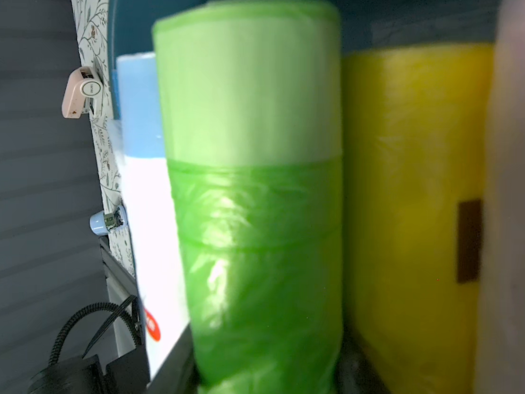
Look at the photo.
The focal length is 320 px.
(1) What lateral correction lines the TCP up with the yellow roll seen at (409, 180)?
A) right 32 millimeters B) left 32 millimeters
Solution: A) right 32 millimeters
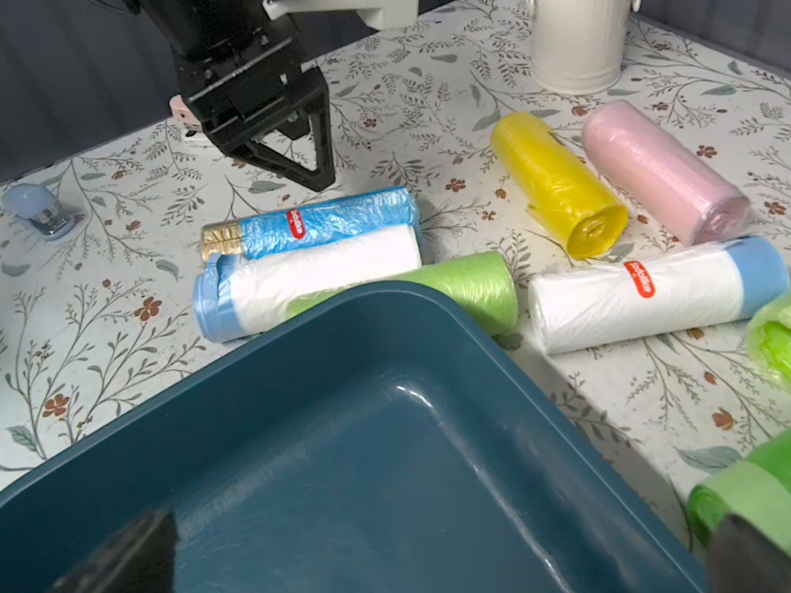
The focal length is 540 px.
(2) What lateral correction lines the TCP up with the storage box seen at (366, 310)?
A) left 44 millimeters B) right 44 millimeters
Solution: A) left 44 millimeters
